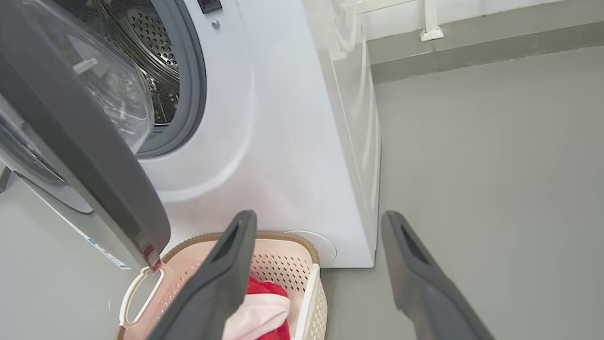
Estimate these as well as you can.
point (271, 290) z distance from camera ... 0.496 meters
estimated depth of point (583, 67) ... 0.800 meters
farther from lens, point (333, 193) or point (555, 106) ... point (555, 106)
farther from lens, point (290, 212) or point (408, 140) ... point (408, 140)
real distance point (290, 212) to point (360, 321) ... 0.199 meters
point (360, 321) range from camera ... 0.478 meters
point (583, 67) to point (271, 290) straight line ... 0.969 meters
